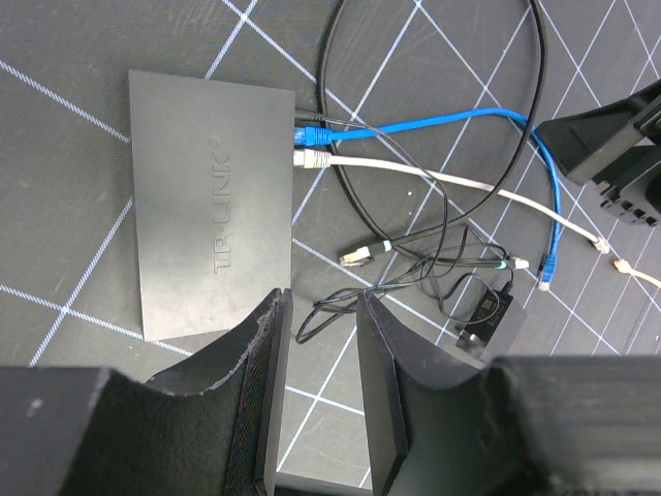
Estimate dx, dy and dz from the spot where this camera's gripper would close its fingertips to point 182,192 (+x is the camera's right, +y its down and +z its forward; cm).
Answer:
(-8.6, -5.2, 9.2)

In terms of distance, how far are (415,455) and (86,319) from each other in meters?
0.253

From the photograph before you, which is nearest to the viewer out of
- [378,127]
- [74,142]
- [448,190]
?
[74,142]

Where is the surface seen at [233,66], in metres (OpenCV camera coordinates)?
(-0.064, -0.121, 0.266)

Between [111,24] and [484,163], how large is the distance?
1.079 ft

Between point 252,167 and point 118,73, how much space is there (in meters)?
0.093

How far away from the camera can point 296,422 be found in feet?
1.145

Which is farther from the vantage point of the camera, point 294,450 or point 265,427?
point 294,450

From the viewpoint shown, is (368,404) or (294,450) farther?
(294,450)

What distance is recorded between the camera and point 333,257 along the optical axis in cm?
33.5

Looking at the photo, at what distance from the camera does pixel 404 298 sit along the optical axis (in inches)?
15.04

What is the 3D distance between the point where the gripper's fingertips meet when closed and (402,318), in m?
0.252

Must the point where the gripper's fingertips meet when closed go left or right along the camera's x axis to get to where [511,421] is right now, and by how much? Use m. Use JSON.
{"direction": "right", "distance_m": 0.019}

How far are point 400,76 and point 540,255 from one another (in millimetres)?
282

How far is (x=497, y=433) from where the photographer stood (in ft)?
0.123

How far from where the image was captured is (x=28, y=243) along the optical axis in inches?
9.04

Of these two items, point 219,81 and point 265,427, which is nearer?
point 265,427

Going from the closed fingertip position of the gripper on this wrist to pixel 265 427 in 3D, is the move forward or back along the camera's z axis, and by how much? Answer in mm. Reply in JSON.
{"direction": "back", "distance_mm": 56}

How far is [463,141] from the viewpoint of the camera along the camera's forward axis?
1.246ft

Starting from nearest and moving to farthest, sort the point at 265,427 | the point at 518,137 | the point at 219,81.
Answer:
1. the point at 265,427
2. the point at 219,81
3. the point at 518,137

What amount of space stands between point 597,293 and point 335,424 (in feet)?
1.400

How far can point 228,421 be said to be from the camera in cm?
6.0

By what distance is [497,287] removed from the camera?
17.61 inches

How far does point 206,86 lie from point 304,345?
0.209m

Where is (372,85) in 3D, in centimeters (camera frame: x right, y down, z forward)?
(3.2, -13.1, 32.1)

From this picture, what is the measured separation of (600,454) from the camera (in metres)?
0.030

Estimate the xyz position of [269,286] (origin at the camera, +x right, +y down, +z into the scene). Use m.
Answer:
(-0.044, 0.025, 0.284)
